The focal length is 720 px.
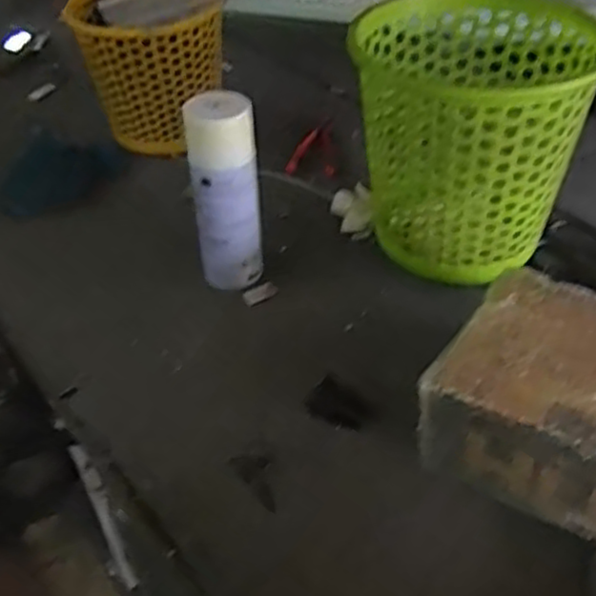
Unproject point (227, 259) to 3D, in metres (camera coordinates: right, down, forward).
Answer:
(-0.076, -0.041, 0.787)

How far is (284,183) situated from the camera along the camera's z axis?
3.220 feet

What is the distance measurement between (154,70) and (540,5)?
47.4 cm

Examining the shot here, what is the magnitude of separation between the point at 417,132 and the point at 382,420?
0.267 meters

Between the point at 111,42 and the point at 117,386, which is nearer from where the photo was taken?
the point at 117,386

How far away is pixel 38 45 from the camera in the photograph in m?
1.398

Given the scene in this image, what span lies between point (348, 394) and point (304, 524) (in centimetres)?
14.5

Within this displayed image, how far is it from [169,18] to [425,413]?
658 mm

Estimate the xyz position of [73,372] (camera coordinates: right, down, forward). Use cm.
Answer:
(-22.0, 7.3, 71.6)

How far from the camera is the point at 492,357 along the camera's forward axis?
561 millimetres

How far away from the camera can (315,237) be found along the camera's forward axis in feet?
2.900

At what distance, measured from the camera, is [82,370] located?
719mm

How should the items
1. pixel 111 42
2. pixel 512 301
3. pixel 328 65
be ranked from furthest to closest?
pixel 328 65, pixel 111 42, pixel 512 301

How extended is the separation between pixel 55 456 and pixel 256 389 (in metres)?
1.434

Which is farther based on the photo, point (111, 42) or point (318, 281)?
point (111, 42)

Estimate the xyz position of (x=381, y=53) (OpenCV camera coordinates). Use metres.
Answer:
(0.093, -0.269, 0.804)

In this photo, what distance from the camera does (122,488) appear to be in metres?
0.627

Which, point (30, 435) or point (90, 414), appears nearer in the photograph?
point (90, 414)

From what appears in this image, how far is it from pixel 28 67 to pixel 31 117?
0.763 ft

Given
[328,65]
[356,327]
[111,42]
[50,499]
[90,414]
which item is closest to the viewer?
[90,414]

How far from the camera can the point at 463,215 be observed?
72.0 centimetres

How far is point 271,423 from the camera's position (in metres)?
0.664

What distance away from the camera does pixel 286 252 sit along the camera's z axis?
2.835 ft
